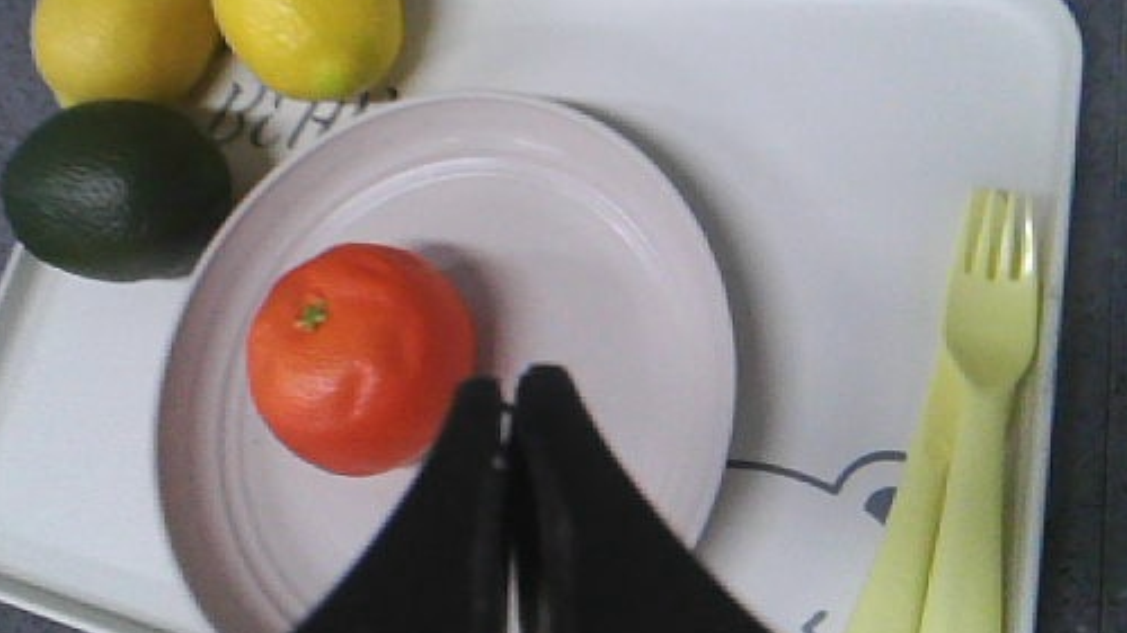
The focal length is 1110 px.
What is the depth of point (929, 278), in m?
0.33
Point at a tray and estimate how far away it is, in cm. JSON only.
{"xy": [826, 102], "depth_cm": 35.8}
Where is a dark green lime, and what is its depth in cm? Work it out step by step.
Pixel: (116, 190)
Endpoints: (1, 191), (231, 191)
Span in the image = 231 − 1 = 230 px
Actual span ≈ 8.0 cm
Depth = focal length × actual span / span in the image = 1110 × 8.0 / 230 = 38.6 cm
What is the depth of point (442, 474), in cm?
9.0
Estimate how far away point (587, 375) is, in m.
0.35
